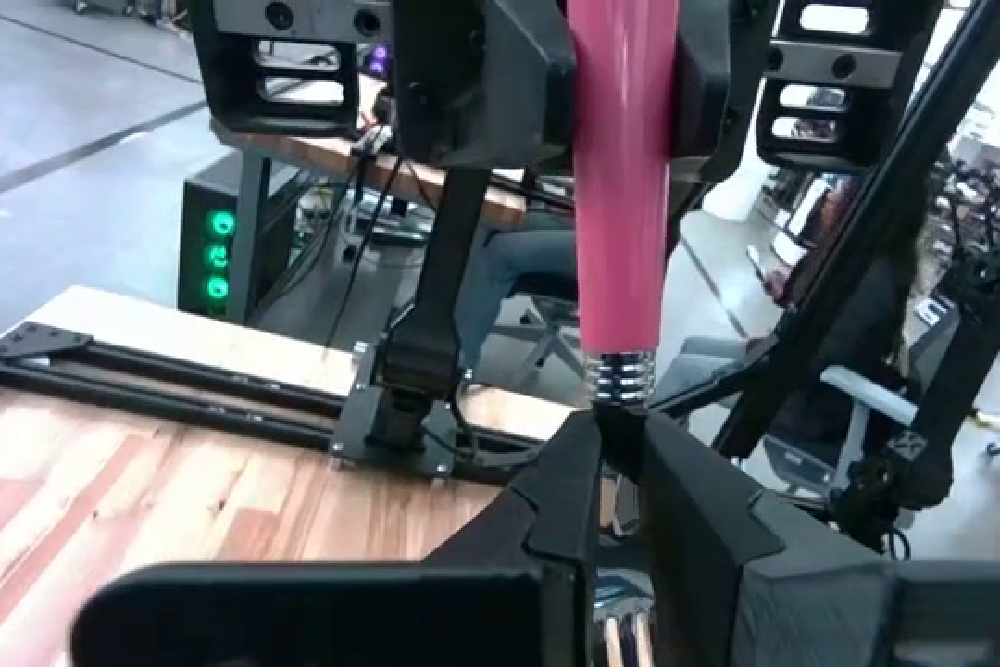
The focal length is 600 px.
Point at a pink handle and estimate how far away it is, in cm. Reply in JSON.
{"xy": [625, 28], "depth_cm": 8.1}
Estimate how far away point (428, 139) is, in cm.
14.1
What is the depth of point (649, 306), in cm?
9.3
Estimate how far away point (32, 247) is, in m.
2.07
